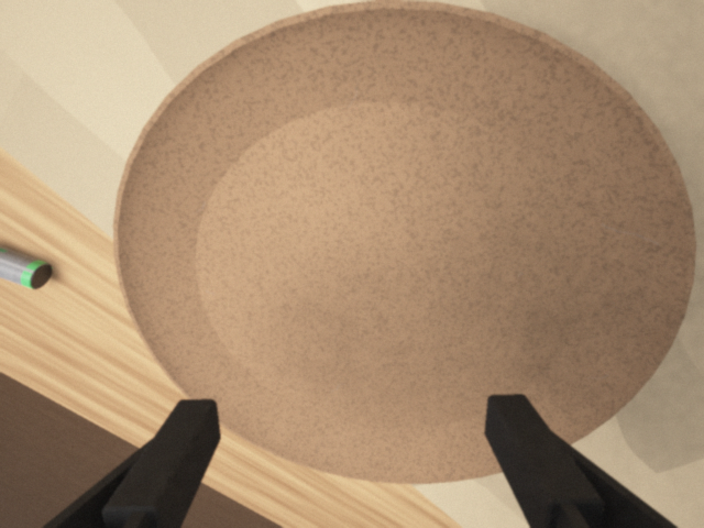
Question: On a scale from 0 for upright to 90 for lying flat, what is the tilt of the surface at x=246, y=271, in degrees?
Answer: 90

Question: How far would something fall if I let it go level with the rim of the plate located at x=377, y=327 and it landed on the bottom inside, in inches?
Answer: 0.4

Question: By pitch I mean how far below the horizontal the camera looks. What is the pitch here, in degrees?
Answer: 59

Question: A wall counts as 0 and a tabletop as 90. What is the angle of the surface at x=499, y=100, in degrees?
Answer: 64

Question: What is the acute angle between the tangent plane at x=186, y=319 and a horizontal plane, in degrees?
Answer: 26

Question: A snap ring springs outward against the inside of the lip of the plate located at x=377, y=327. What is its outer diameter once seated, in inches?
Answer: 6.6

